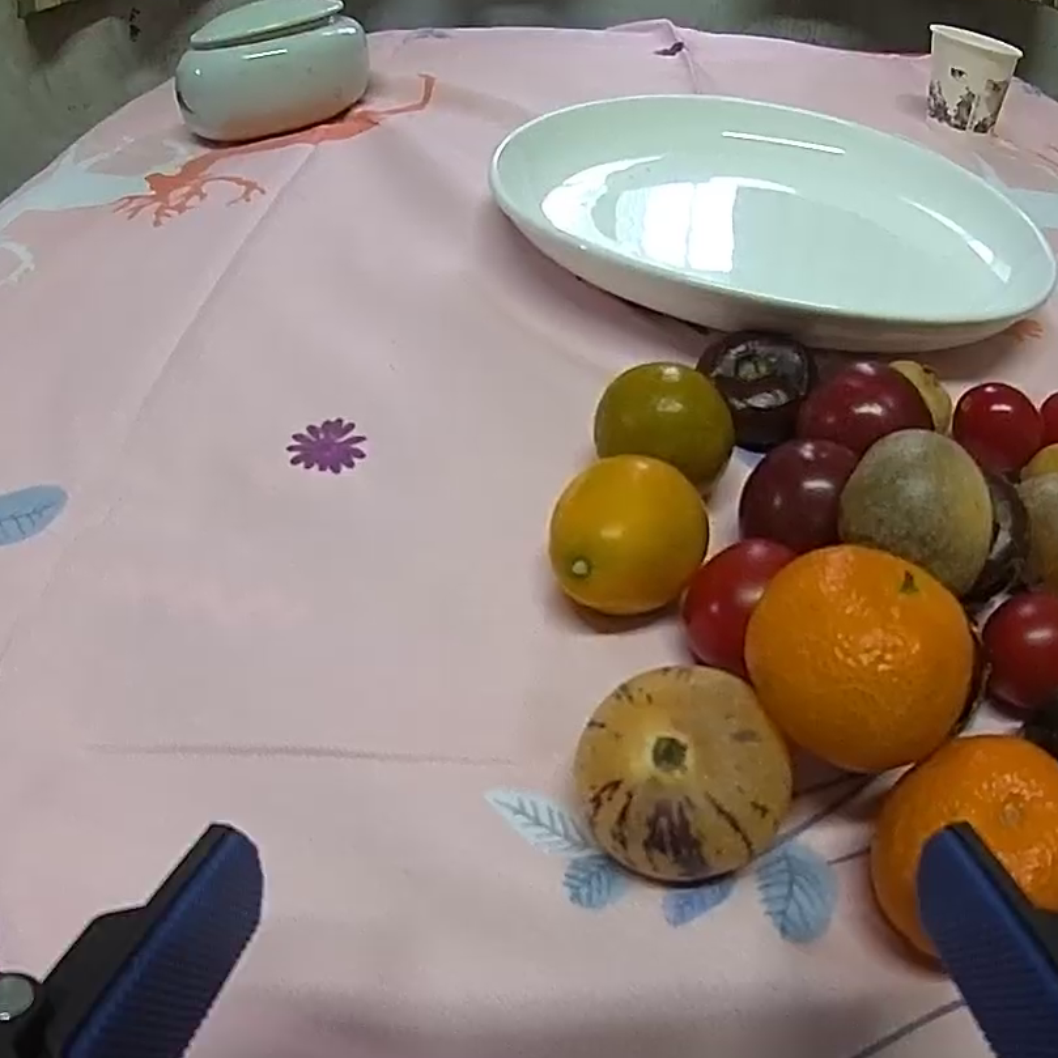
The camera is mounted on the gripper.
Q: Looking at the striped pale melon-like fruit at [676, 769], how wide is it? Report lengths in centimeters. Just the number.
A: 4.1
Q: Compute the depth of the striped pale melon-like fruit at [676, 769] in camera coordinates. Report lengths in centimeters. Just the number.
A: 14.2
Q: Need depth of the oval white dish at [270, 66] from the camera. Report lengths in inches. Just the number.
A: 15.8
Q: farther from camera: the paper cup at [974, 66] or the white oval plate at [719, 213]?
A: paper cup
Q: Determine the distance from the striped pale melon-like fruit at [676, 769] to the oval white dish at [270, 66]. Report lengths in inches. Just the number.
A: 19.8
